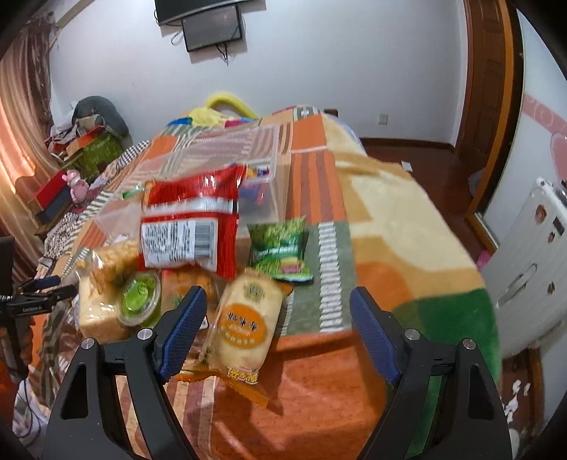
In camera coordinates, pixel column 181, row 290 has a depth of 15 cm.
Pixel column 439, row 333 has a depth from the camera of 11 cm.
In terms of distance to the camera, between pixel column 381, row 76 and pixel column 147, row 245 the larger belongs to pixel column 381, row 76.
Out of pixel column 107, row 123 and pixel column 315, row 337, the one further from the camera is pixel column 107, row 123.
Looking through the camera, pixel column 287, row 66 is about 117 cm away.
